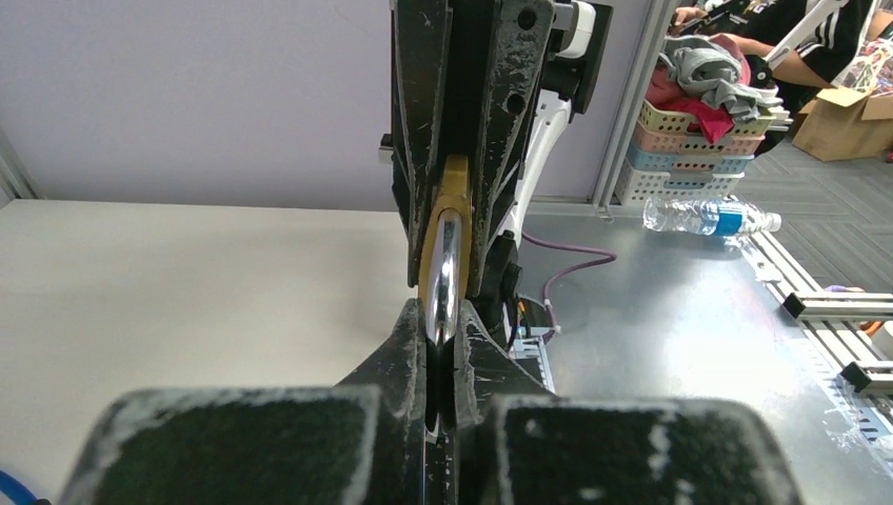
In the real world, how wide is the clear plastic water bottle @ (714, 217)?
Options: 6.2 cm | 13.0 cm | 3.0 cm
6.2 cm

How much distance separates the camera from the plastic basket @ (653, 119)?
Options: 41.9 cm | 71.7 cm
71.7 cm

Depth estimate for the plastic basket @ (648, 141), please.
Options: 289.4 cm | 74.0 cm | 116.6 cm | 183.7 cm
74.0 cm

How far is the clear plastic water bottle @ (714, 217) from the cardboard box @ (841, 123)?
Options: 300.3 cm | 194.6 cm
300.3 cm

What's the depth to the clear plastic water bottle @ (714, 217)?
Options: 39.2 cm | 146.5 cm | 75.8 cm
75.8 cm

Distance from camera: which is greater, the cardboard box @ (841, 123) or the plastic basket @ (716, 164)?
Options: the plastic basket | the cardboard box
the cardboard box

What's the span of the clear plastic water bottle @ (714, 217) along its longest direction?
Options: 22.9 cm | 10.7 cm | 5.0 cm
22.9 cm

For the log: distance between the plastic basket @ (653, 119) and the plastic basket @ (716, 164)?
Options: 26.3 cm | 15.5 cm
15.5 cm

